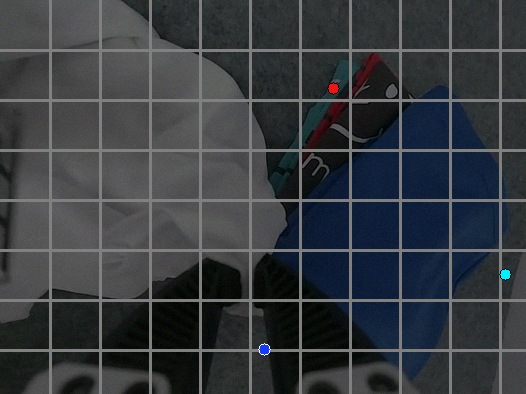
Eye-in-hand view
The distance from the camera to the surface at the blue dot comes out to 28.5 cm.
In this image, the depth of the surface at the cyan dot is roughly 41.5 cm.
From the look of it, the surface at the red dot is 29.3 cm from the camera.
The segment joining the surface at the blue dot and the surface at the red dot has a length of 21.0 cm.
